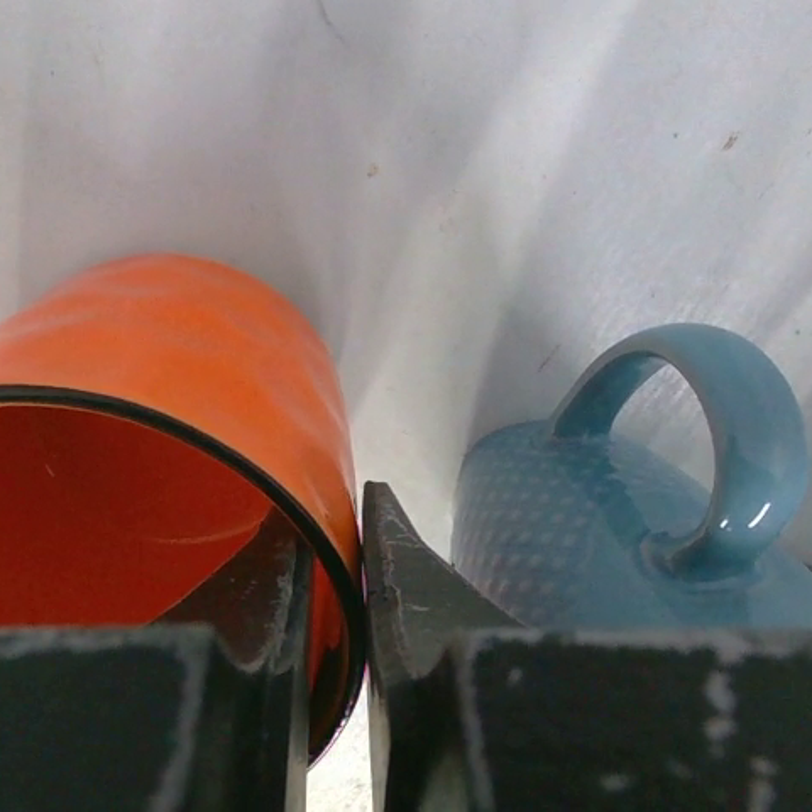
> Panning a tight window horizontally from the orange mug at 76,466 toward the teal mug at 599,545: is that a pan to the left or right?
right
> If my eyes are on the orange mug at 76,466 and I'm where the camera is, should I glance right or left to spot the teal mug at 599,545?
right
